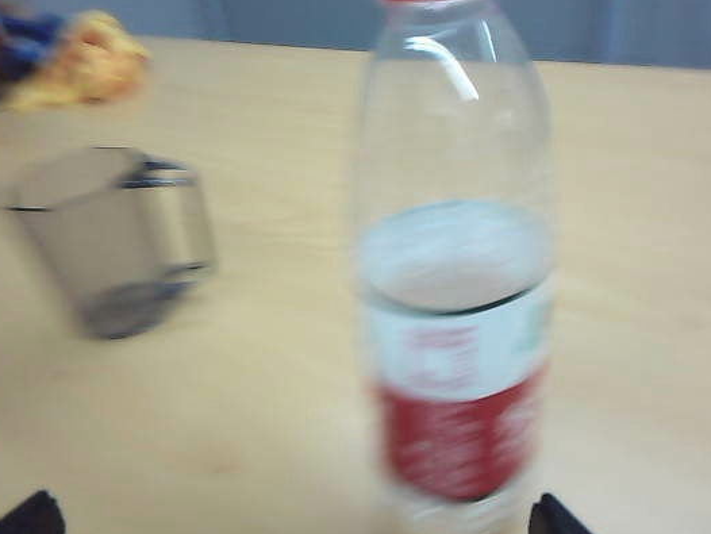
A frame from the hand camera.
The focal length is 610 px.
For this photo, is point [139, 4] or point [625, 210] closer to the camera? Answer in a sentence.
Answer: Of point [139, 4] and point [625, 210], the lower depth value goes to point [625, 210].
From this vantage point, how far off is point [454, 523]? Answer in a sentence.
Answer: Seen from the camera, point [454, 523] lies at a depth of 24.3 cm.
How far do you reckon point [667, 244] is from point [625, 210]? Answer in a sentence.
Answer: Point [667, 244] and point [625, 210] are 4.7 cm apart.
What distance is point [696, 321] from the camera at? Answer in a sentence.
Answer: The camera is separated from point [696, 321] by 34.0 cm.
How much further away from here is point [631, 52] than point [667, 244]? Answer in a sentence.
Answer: From the camera, point [631, 52] is more distant than point [667, 244] by 128.3 cm.
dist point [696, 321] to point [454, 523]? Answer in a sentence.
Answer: distance from point [696, 321] to point [454, 523] is roughly 19.1 cm
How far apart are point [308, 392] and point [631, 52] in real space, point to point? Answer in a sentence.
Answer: The distance of point [308, 392] from point [631, 52] is about 168.4 cm.
